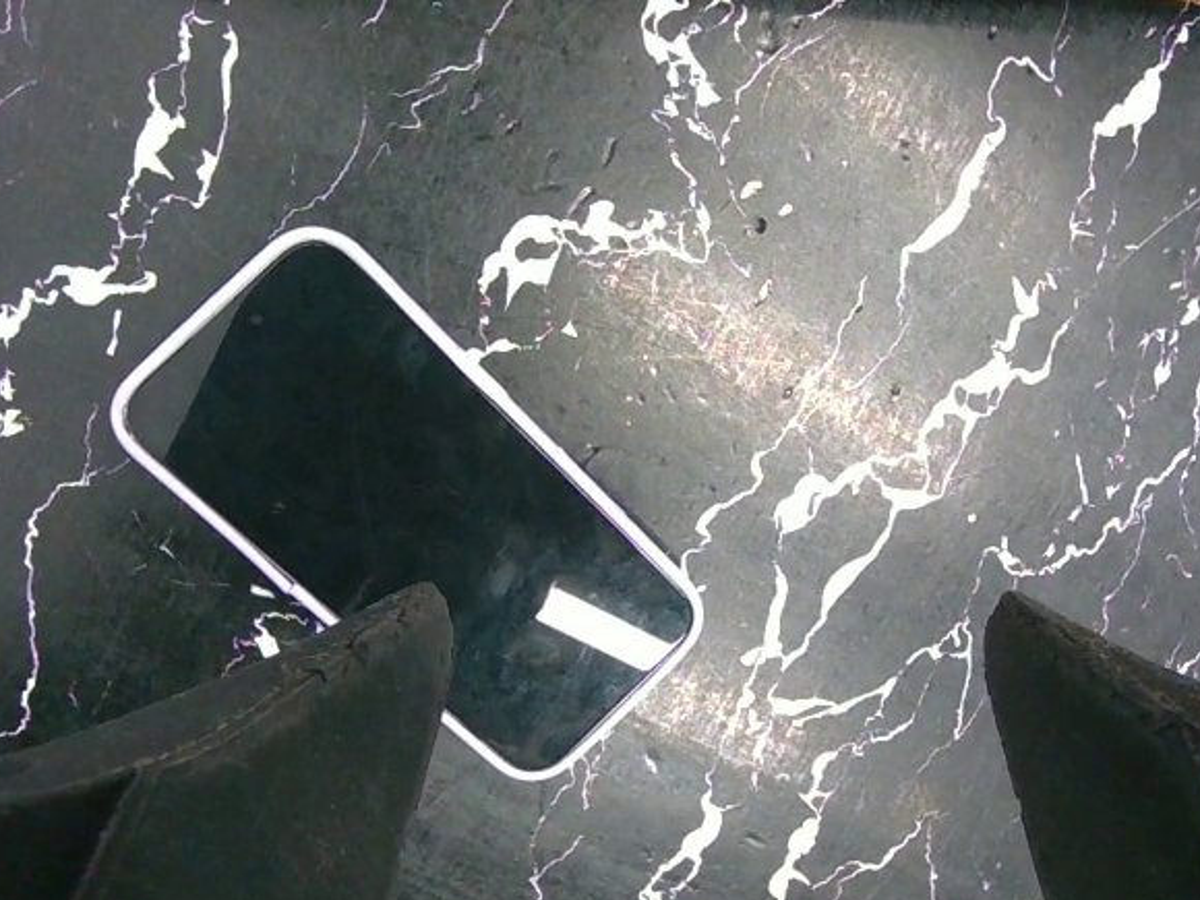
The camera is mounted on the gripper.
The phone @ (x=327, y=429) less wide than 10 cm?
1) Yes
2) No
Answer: 1
